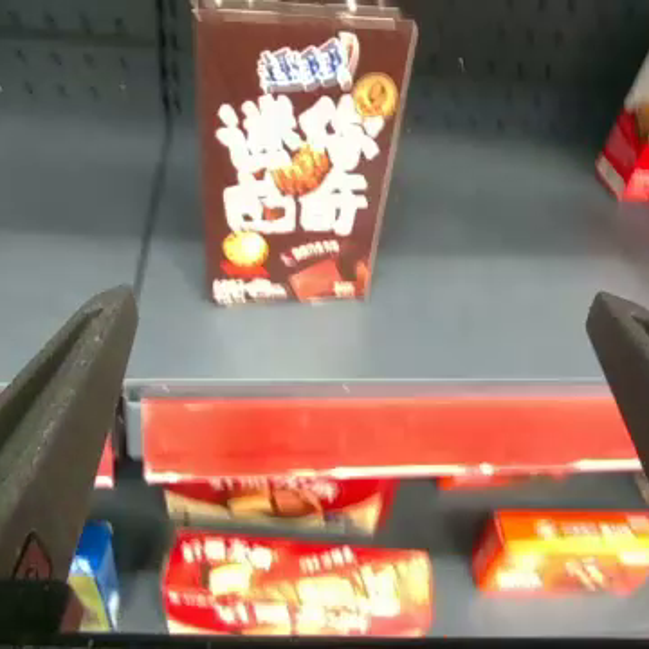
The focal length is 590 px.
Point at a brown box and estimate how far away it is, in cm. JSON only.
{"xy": [301, 69], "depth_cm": 23.6}
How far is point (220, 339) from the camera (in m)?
0.297
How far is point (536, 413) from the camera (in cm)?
29.6
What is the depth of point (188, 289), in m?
0.323
